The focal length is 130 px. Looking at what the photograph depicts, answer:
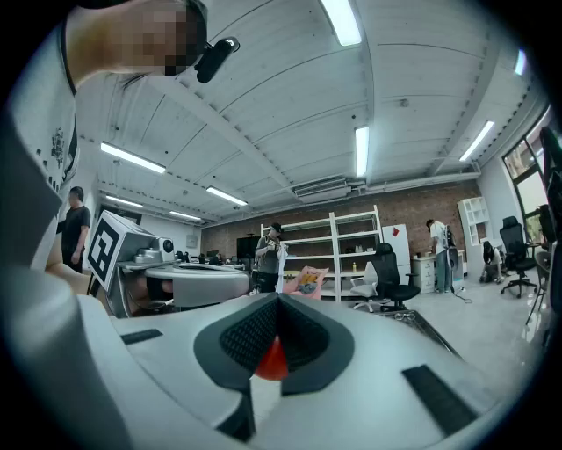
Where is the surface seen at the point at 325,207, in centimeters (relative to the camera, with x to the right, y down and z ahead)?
(105.8, -36.3, 326.9)

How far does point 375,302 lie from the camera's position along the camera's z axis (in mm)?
1674

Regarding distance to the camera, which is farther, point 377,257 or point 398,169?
point 398,169

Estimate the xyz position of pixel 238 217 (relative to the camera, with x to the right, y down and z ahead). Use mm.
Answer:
(-1597, -159, 4470)

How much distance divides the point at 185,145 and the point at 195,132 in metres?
0.33

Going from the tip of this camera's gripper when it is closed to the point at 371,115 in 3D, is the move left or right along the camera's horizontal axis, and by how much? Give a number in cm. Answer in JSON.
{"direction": "right", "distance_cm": 105.4}

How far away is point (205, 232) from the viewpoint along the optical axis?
5382 millimetres

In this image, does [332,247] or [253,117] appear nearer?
[253,117]

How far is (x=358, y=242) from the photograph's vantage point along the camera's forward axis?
106.92 inches

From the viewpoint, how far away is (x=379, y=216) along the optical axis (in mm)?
2649

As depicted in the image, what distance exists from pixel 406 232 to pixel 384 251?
2.805 feet

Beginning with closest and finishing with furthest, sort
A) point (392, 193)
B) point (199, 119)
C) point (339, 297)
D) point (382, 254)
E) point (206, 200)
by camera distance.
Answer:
point (199, 119)
point (382, 254)
point (339, 297)
point (392, 193)
point (206, 200)

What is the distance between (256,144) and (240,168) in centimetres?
64.8

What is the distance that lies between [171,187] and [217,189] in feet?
4.58

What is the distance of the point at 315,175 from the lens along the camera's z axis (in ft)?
8.77

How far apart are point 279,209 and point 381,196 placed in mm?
2702

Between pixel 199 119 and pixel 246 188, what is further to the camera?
pixel 246 188

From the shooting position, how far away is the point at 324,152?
201.1cm

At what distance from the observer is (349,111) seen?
49.19 inches

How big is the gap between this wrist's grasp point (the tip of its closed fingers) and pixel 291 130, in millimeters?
1970

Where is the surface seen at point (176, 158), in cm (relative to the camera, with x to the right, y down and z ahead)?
(-179.8, -106.6, 172.5)

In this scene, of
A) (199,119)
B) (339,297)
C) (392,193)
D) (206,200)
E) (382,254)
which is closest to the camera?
(199,119)

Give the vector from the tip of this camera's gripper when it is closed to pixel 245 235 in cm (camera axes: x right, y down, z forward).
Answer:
(-126.7, 40.8, 413.2)

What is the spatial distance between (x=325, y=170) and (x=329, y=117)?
3.988 feet

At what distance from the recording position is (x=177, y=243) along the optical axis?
4262 millimetres

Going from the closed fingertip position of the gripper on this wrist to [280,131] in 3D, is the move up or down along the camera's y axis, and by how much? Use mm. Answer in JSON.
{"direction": "up", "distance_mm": 1289}

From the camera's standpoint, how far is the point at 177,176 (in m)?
2.18
